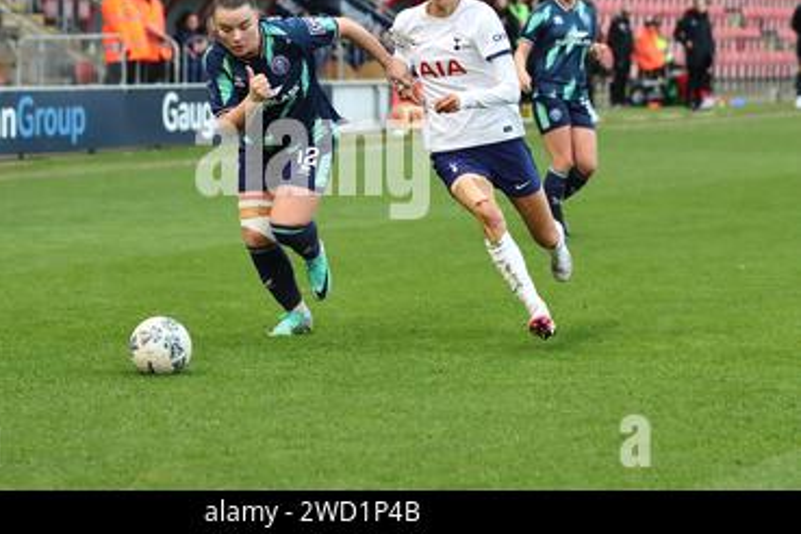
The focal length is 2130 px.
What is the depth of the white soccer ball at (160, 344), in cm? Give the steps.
Endpoints: (128, 344), (192, 344)
True size ≈ 29.4 cm
Apparent size = 192 - 128 = 64 px
Distance from the camera = focal length * true size / apparent size = 2130 * 29.4 / 64 = 978.5 cm
